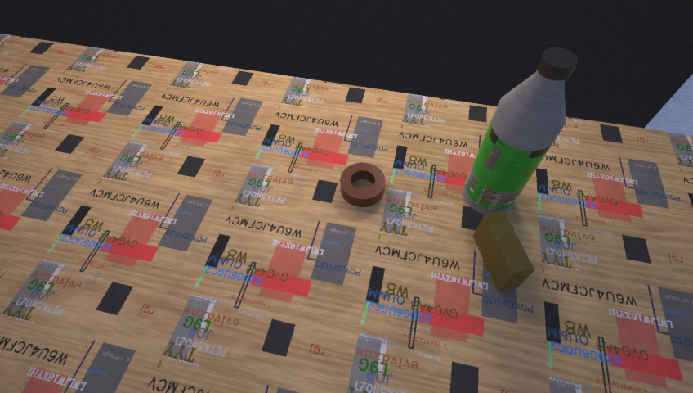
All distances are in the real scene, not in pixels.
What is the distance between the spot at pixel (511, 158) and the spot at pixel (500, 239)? About 0.09 m.
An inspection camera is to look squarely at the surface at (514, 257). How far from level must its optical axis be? About 90 degrees.
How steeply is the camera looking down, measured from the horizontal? About 56 degrees.
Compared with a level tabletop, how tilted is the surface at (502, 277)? About 90 degrees.
